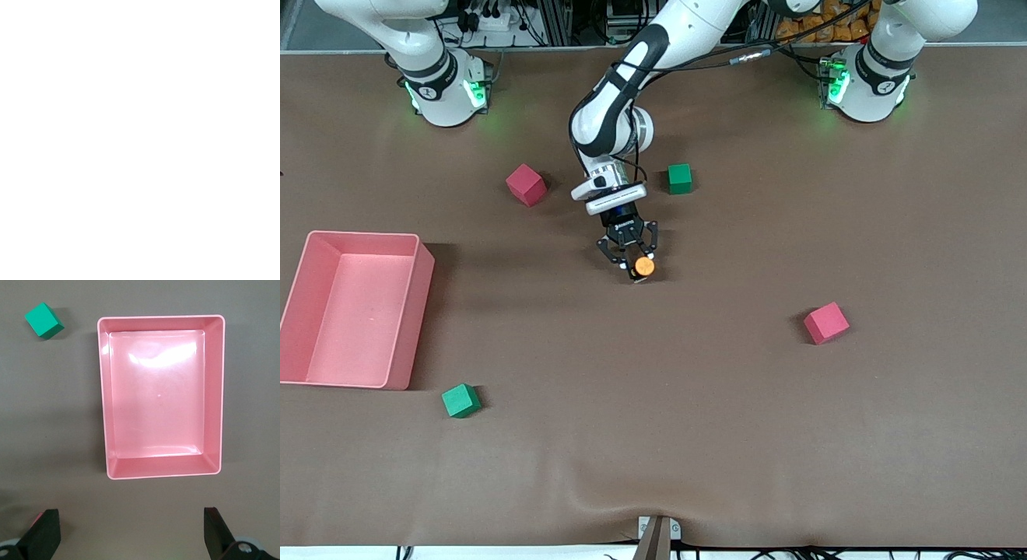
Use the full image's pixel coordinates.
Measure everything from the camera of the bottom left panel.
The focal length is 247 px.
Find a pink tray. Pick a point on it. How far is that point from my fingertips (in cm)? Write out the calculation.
Where the fingertips would meet: pixel (132, 511), depth ≈ 16.4 cm
Pink tray: pixel (162, 468), depth ≈ 54.7 cm
Ahead = object depth - fingertip depth = 54.7 - 16.4 = 38.3 cm
Right of the fingertips ≈ 4.4 cm
Down from the fingertips ≈ 4.5 cm
Total distance = √(ahead² + right² + down²) = √(38.3² + 4.4² + 4.5²) = 38.8 cm
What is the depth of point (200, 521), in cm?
65.4
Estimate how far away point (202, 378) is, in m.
0.575
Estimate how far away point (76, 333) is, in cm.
54.3
